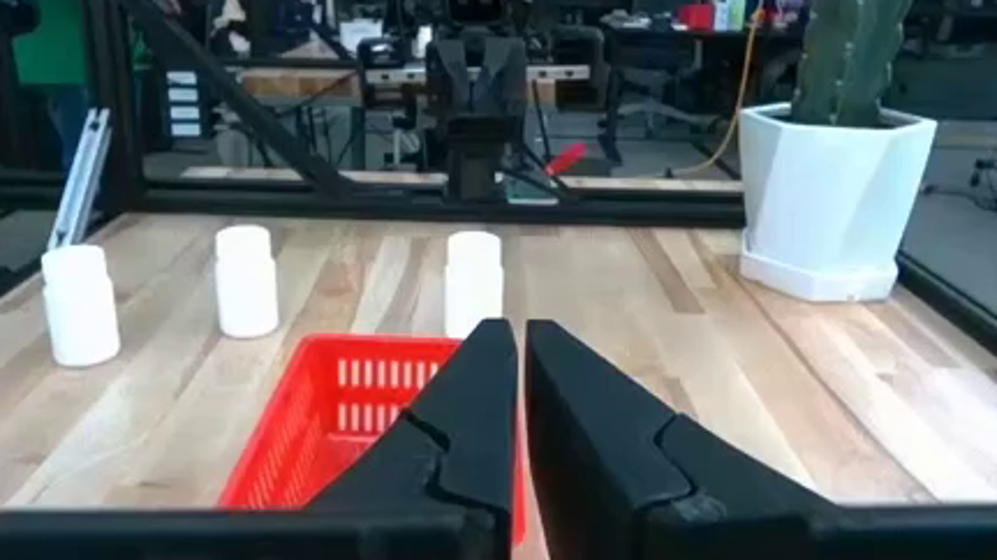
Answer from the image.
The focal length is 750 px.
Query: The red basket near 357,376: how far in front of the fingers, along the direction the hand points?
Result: 0.262 meters
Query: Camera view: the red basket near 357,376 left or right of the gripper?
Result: Left
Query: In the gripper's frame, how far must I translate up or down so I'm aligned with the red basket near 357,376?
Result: 0.161 meters down
